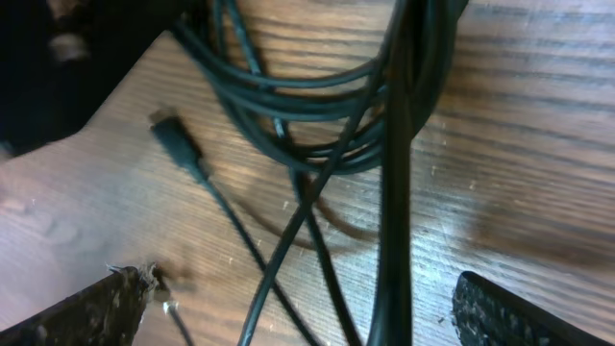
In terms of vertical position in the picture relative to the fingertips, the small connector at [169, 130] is further up.
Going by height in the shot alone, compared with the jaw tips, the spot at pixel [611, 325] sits lower.
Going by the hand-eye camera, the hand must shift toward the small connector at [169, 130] up.
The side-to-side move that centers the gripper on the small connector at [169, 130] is 6.6 cm to the left.
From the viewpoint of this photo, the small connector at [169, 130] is 15.1 cm away.
